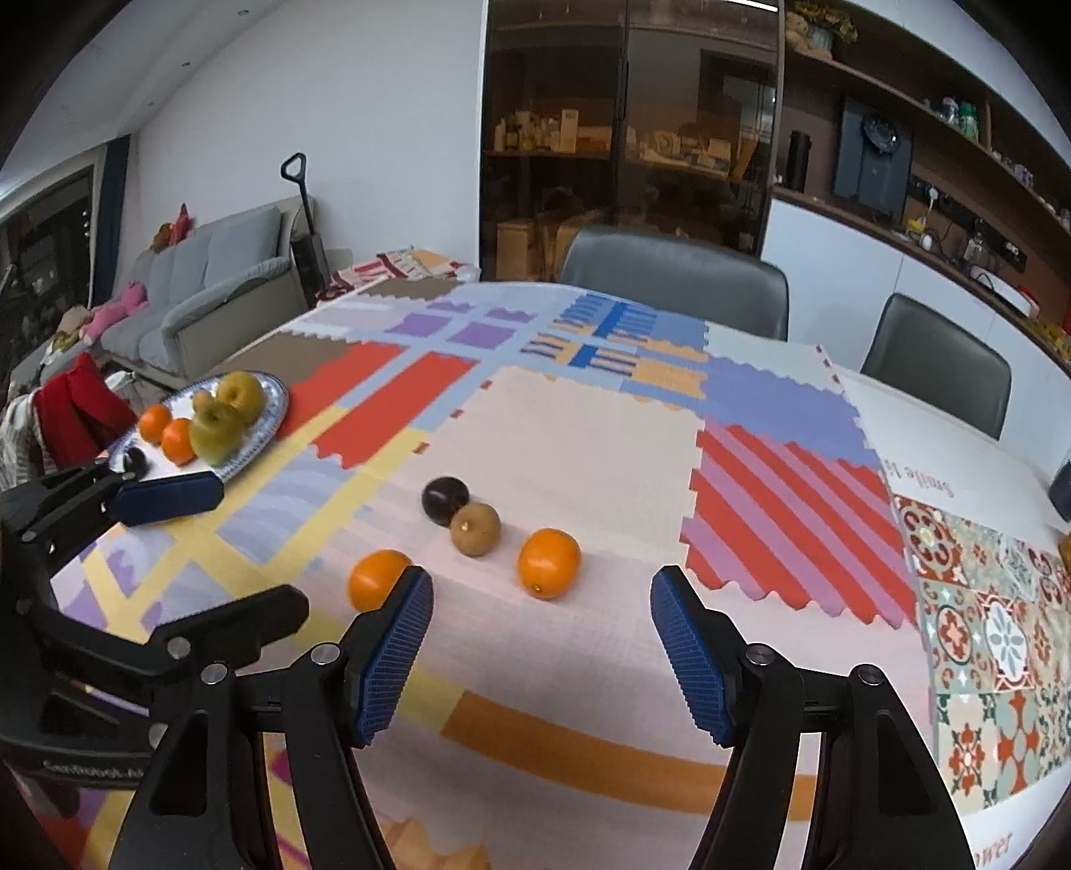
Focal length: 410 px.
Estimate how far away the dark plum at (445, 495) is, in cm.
23.9
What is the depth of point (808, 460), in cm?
29.9
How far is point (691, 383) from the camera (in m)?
0.39
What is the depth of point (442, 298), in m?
0.54
